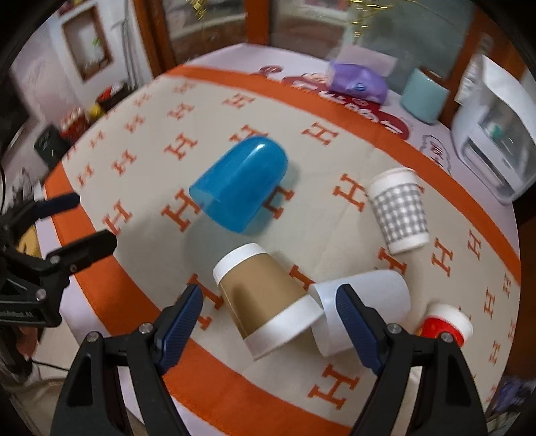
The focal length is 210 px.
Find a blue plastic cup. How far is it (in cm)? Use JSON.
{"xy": [233, 189], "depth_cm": 18.5}
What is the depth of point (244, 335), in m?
0.143
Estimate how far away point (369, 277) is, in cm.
16.6
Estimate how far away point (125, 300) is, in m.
0.192
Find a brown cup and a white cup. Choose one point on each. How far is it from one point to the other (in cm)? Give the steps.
Brown cup: at (270, 309), depth ≈ 13.7 cm
White cup: at (395, 196), depth ≈ 18.8 cm
Difference across the image ≈ 16.4 cm
Depth difference = 18.8 - 13.7 = 5.1 cm
Total distance = √(difference across the image² + depth difference²) = √(16.4² + 5.1²) = 17.2 cm
